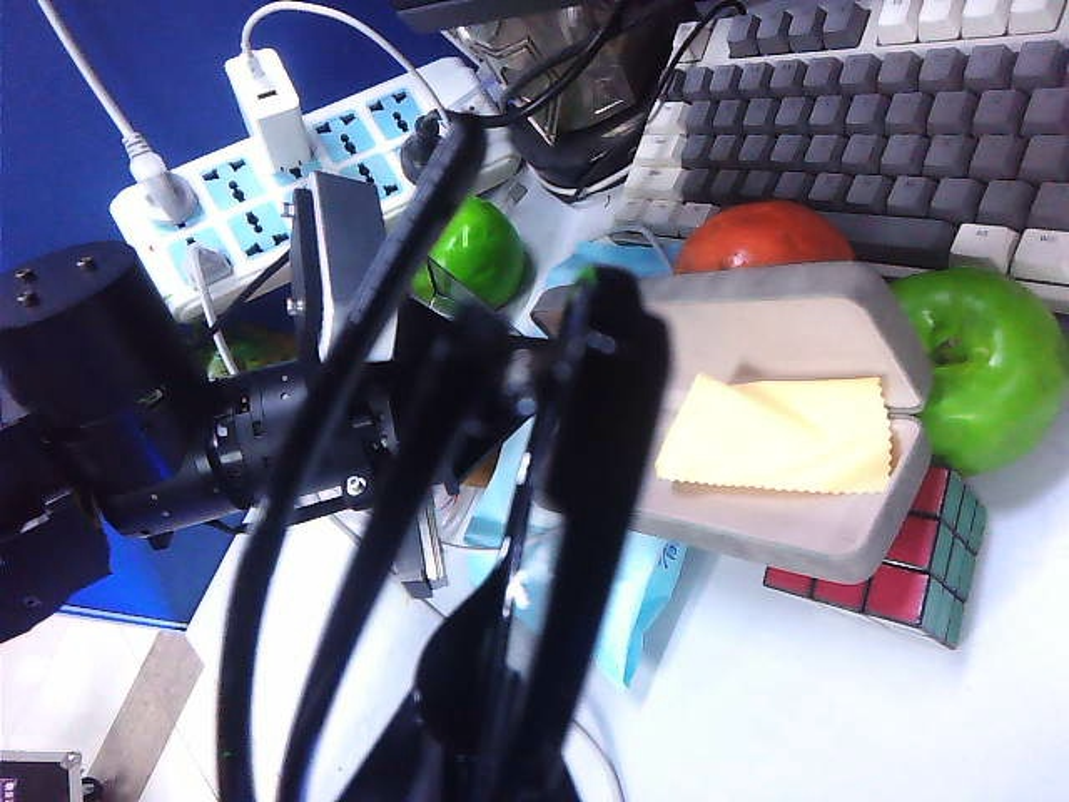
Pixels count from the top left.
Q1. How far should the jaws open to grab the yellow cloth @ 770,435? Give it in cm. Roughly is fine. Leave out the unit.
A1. 4

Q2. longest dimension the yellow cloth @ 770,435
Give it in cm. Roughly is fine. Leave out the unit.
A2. 8

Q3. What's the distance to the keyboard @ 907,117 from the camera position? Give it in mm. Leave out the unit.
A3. 338

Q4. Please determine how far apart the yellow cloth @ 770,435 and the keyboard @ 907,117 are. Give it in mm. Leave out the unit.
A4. 165

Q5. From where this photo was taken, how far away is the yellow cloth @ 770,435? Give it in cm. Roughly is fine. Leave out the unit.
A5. 29

